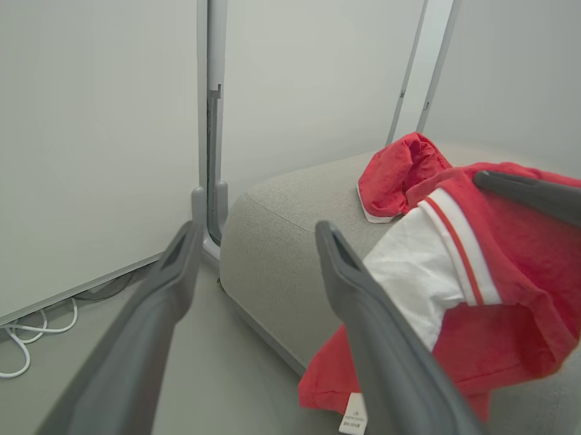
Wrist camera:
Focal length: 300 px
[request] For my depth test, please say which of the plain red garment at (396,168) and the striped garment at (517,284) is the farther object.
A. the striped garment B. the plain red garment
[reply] B
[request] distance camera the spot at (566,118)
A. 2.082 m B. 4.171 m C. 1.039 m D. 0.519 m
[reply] C
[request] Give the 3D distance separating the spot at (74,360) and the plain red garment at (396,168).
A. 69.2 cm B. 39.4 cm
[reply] A
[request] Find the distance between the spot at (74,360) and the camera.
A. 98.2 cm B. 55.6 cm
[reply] B
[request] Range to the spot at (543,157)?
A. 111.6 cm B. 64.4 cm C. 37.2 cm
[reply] A
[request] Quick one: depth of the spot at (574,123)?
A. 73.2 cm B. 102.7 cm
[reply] B
